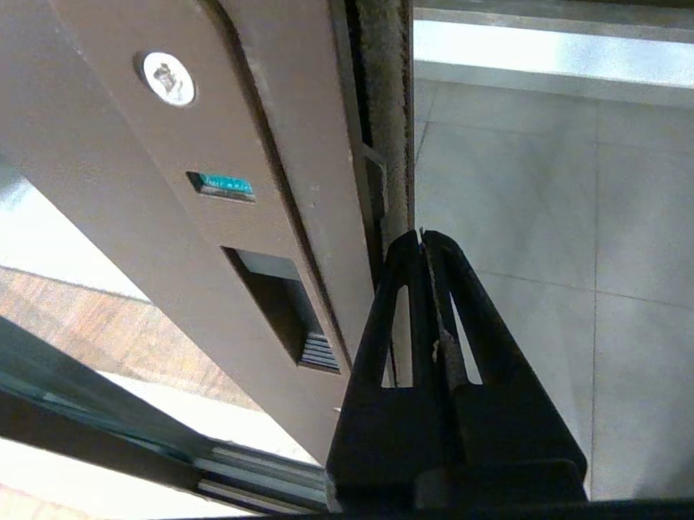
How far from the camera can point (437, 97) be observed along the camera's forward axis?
192.4 cm

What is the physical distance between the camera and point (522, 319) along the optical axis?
139.2 centimetres

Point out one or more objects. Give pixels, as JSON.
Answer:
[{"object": "tiled balcony floor", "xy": [640, 253]}, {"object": "screw", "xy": [165, 76]}]

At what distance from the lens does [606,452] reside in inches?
45.95

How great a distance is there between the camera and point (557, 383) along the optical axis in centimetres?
127.5

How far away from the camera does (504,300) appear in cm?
143.1

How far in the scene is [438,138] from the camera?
1.814 m

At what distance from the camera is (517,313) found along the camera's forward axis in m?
1.405

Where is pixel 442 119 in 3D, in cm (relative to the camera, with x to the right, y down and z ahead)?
(38.7, -56.8, 186.1)

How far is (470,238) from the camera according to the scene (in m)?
1.568
